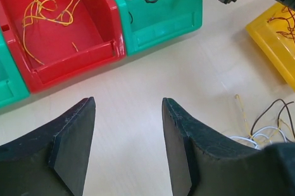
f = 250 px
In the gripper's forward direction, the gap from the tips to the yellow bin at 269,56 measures 16.5 centimetres.
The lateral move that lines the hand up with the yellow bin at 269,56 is 19.7 centimetres right.
